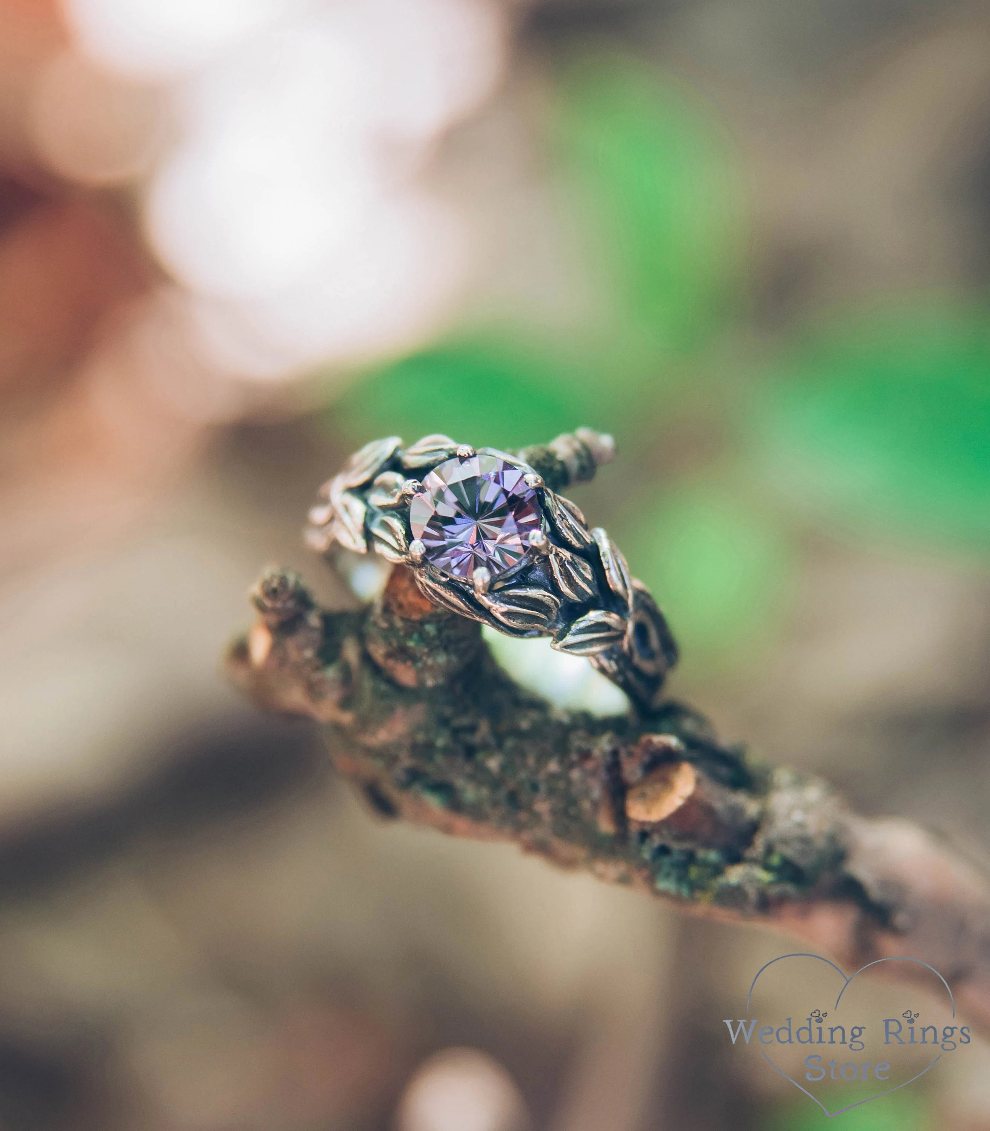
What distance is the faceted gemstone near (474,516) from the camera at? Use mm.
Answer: 58 millimeters
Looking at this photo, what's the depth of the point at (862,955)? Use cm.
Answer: 7.2 centimeters
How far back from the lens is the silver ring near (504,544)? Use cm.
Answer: 5.8 centimeters
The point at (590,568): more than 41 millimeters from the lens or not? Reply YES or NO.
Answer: YES
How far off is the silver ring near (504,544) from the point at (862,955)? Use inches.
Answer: 1.4 inches
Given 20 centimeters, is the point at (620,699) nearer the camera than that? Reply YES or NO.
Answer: YES
